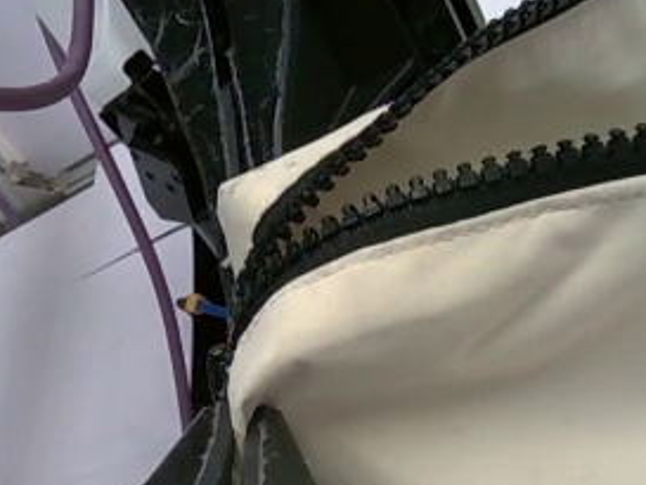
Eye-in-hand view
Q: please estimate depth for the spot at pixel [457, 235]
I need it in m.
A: 0.132 m
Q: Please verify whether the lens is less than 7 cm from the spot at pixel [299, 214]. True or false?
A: false
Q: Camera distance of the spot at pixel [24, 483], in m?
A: 0.511 m
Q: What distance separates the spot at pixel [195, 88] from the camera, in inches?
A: 7.6 in
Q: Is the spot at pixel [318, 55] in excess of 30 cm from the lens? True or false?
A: false
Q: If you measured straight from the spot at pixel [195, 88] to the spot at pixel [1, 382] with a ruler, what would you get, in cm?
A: 48.0 cm
